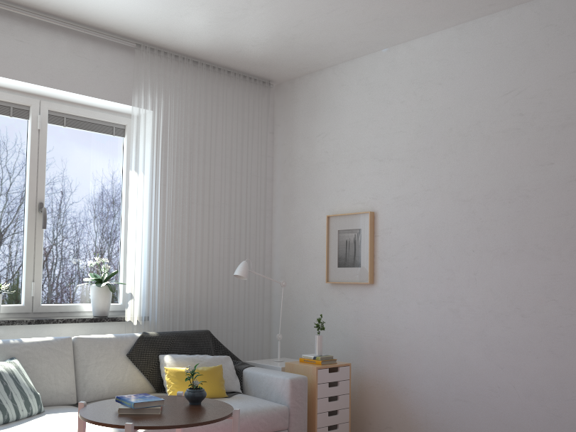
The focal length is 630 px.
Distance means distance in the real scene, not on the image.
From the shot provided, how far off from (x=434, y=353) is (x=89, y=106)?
297cm

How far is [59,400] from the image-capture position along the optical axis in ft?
11.8

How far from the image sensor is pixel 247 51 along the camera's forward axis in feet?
15.6

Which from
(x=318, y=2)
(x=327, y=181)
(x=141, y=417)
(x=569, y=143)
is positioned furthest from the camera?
(x=327, y=181)

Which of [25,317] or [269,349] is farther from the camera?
[269,349]

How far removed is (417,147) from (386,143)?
278 millimetres

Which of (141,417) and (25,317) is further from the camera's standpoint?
(25,317)

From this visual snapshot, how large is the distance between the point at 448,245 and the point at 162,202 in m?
2.03

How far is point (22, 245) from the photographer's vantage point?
4.19m

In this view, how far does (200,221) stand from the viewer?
4.80 m

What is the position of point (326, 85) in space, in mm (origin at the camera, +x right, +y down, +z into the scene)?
(304, -1036, 5086)

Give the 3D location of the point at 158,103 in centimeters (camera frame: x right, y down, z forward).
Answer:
(-94, -82, 463)

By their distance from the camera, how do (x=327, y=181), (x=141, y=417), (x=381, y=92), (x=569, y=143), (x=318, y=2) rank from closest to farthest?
(x=141, y=417) < (x=569, y=143) < (x=318, y=2) < (x=381, y=92) < (x=327, y=181)

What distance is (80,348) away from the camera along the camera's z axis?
150 inches

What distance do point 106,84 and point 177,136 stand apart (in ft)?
2.04

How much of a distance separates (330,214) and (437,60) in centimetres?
138

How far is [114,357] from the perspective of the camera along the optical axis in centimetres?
390

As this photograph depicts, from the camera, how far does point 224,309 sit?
492 centimetres

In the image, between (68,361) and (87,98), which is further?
(87,98)

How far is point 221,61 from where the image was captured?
4967mm

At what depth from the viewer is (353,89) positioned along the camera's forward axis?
4.87 m

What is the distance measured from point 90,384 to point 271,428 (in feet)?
3.72

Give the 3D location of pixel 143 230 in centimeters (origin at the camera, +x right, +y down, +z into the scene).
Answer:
(-103, 10, 445)
